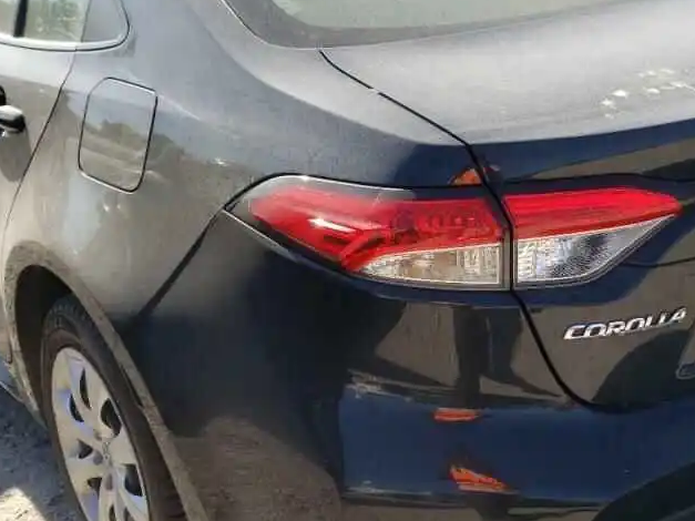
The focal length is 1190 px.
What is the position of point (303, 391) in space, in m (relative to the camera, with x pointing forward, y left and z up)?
(1.90, 0.07, -0.21)

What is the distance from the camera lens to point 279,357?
6.27 ft

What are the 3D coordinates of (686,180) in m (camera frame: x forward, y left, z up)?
(1.81, -0.52, 0.12)

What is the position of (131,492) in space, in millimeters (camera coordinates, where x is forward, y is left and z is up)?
(2516, 445, -481)

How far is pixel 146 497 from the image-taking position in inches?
94.0

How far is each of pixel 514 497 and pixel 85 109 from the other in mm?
1157

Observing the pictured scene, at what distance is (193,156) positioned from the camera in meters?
2.05

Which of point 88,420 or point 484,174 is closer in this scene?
point 484,174

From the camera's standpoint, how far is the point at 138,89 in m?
2.25

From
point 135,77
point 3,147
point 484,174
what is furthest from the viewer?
point 3,147

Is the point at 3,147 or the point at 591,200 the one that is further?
the point at 3,147

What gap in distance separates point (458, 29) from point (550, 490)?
86cm

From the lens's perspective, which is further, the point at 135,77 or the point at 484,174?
the point at 135,77

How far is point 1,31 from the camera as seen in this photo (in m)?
2.84

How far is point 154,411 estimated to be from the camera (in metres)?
2.19

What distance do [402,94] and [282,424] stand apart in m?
0.56

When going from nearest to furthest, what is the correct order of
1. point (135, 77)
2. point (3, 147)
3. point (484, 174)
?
point (484, 174), point (135, 77), point (3, 147)

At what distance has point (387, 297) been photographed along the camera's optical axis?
180 cm

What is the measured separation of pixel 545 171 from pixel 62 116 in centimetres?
113

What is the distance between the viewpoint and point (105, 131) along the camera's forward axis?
7.57 feet

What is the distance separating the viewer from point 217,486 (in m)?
2.11

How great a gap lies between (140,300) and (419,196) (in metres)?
0.65

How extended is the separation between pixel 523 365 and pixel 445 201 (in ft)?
0.92
